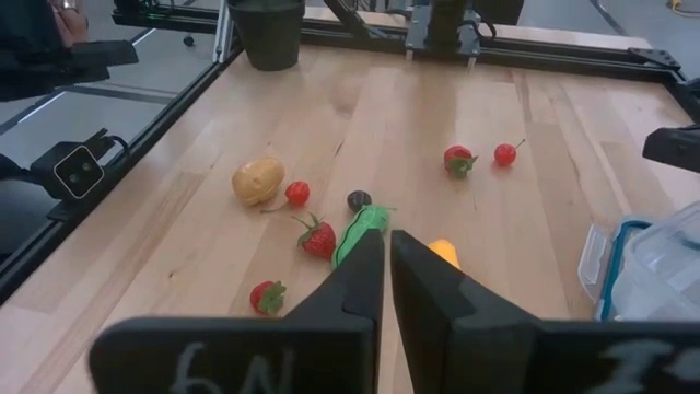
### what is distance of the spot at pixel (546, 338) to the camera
Its depth is about 3.5 cm.

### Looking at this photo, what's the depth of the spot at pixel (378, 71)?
Approximately 60.0 cm.

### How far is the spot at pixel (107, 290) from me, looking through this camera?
I'd estimate 30.5 cm.

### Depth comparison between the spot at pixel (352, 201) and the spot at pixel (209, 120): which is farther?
I think the spot at pixel (209, 120).

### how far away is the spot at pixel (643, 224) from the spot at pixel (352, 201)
It comes to 30.2 cm.

